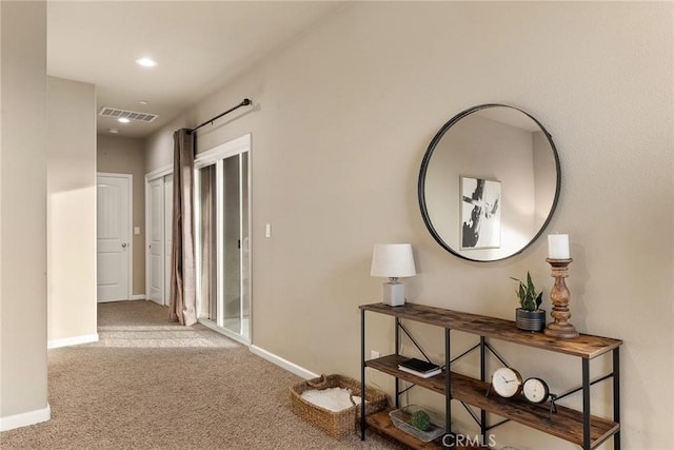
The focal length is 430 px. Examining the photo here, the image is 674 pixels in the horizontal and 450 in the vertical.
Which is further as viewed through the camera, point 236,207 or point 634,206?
point 236,207

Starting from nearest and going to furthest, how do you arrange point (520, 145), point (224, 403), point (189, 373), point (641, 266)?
point (641, 266) < point (520, 145) < point (224, 403) < point (189, 373)

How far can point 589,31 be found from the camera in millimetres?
1774

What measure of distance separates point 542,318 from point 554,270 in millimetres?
218

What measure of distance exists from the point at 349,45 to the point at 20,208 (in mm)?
2297

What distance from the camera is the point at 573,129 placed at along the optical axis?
1821 millimetres

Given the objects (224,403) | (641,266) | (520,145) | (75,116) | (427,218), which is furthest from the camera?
(75,116)

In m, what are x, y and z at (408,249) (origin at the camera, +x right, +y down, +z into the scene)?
(0.39, 0.13, 2.38)

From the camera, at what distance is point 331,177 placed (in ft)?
10.2

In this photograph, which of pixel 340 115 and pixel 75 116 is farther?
pixel 75 116

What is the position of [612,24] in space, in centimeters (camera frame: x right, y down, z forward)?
(108, -79, 171)

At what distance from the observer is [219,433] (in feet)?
8.11

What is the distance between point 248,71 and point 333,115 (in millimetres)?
1443

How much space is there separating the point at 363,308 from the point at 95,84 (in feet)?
12.8

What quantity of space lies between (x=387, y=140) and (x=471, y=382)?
144 centimetres

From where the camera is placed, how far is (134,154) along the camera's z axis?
701 cm

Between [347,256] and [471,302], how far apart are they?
100 cm

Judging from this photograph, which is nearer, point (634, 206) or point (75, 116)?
point (634, 206)

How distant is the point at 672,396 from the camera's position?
1563 mm

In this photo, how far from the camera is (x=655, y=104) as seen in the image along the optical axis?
1590 millimetres

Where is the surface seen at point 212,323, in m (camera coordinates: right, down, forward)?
(-1.44, 1.13, 5.01)

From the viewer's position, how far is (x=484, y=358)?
2.15 metres

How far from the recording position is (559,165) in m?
1.85
